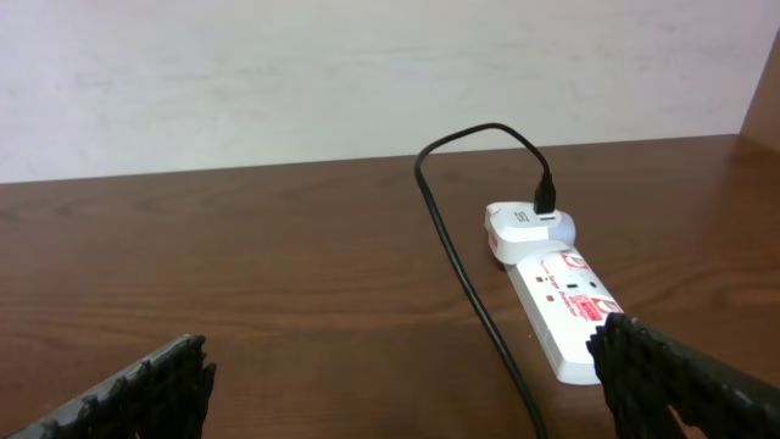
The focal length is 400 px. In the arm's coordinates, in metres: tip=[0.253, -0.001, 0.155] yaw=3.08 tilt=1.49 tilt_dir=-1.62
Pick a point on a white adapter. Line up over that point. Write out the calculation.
White adapter: at (567, 300)
Spot straight below the gripper: below the picture
Offset right in the picture ~ 0.130 m
Offset up in the picture ~ 0.167 m
Picture right, in the arm's axes = (cos(yaw), sin(yaw)) = (cos(3.08), sin(3.08)) = (-0.998, 0.062)
Picture up, in the arm's axes = (-sin(yaw), cos(yaw)) = (-0.062, -0.998)
Move = offset right * picture right + offset up * picture up = 0.130 * (-0.998, 0.062) + 0.167 * (-0.062, -0.998) = (-0.140, -0.159) m
New position = tip + move = (0.253, -0.001) + (-0.140, -0.159) = (0.113, -0.160) m
Length of the move = sqrt((-0.140)**2 + (-0.159)**2) = 0.212 m
Lined up before moving (within 0.02 m)? 0.212 >= 0.02, so no
